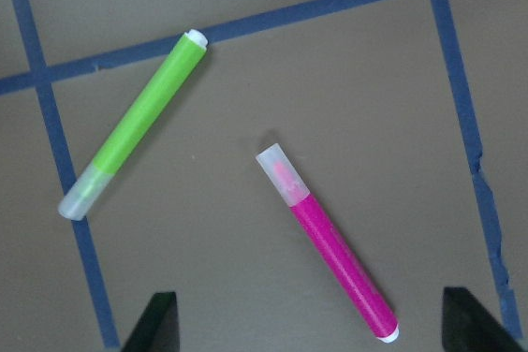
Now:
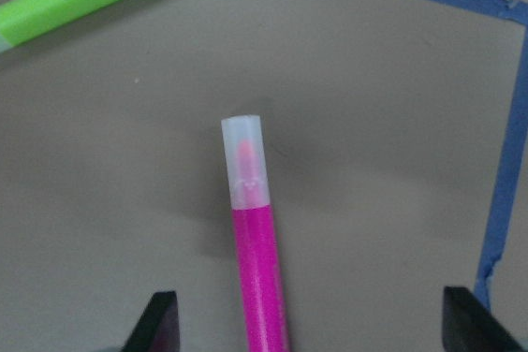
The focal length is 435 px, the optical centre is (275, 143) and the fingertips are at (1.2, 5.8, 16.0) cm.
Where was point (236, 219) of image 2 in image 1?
[294, 212]
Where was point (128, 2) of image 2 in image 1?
[165, 111]
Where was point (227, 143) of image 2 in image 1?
[266, 169]
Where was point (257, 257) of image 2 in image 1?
[318, 229]
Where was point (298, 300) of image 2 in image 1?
[358, 241]
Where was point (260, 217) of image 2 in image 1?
[308, 203]
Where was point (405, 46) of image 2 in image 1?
[349, 49]
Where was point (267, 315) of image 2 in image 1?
[341, 260]
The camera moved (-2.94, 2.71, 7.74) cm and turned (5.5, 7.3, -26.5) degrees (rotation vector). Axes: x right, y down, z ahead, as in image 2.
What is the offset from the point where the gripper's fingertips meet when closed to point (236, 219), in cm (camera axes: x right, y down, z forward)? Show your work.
Same point in image 1: (294, 212)
Lens distortion: small
With the camera's turn undone = (294, 212) rotated by (-5.5, -7.3, 26.5) degrees = (197, 243)
Disparity in x = 197 − 236 = -39 px
Pixels from centre = 197 − 275 = -78 px
Depth = (focal length × move right − pixels from centre × move ahead) ÷ disparity = (435 × (-2.94) − (-78) × 7.74) ÷ (-39) = (-1278.9 − (-603.72)) ÷ (-39) = -675.18 ÷ (-39) = 17.3 cm
Right of the camera = (x − centre x) × depth ÷ focal length = (236 − 275) × 17.3 ÷ 435 = -1.6 cm
Down from the camera = (y − centre y) × depth ÷ focal length = (219 − 143) × 17.3 ÷ 435 = 3.0 cm
From the fingertips = (right, down, depth) − fingertips = (-1.6, 3.0, 17.3) − (1.2, 5.8, 16.0) = (-2.8, -2.8, 1.3) cm
Between the fingers? no
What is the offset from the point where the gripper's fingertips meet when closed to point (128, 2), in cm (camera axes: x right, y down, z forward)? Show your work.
Same point in image 1: (165, 111)
Lens distortion: small
With the camera's turn undone = (165, 111) rotated by (-5.5, -7.3, 26.5) degrees = (124, 91)
Disparity in y = 91 − 2 = 89 px
Pixels from centre = 91 − 143 = -52 px
Depth = (focal length × move down − pixels from centre × move ahead) ÷ disparity = (435 × 2.71 − (-52) × 7.74) ÷ 89 = (1178.85 − (-402.48)) ÷ 89 = 1581.33 ÷ 89 = 17.8 cm
Right of the camera = (x − centre x) × depth ÷ focal length = (128 − 275) × 17.8 ÷ 435 = -6.0 cm
Down from the camera = (y − centre y) × depth ÷ focal length = (2 − 143) × 17.8 ÷ 435 = -5.8 cm
From the fingertips = (right, down, depth) − fingertips = (-6.0, -5.8, 17.8) − (1.2, 5.8, 16.0) = (-7.2, -11.6, 1.8) cm
Between the fingers? no
